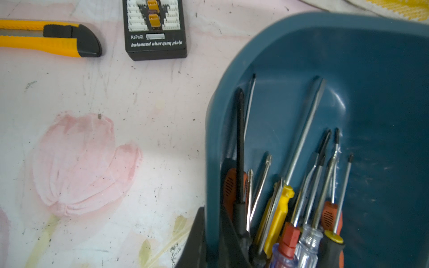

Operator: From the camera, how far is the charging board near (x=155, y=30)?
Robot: 175 millimeters.
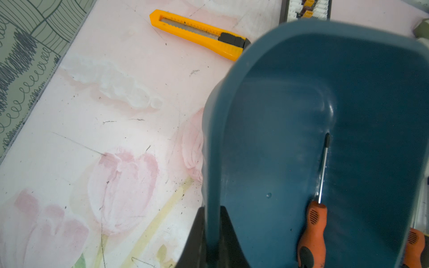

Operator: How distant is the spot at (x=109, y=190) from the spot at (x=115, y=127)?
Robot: 78 millimeters.
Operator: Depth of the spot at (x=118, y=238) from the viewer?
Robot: 189 millimeters.
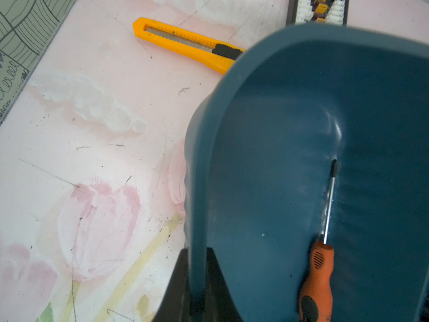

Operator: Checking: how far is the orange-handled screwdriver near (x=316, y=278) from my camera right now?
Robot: 180 millimeters.
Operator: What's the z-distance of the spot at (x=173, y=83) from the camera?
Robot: 218 millimeters.
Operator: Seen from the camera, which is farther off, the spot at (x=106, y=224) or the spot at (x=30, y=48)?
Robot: The spot at (x=30, y=48).
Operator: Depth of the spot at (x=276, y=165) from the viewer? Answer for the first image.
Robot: 152 millimeters.
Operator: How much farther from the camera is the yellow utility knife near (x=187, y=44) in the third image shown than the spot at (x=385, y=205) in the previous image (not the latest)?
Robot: 88 millimeters.
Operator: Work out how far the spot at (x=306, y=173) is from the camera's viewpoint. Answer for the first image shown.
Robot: 155 millimeters.
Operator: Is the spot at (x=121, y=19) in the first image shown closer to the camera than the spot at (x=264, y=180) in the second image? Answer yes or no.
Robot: No.
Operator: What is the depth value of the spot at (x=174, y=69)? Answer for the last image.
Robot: 220 millimeters.
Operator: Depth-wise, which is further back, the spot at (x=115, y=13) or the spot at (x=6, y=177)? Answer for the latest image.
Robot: The spot at (x=115, y=13).
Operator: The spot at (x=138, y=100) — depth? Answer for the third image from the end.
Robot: 183 millimeters.
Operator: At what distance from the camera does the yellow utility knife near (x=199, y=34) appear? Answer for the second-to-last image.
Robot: 217 millimeters.
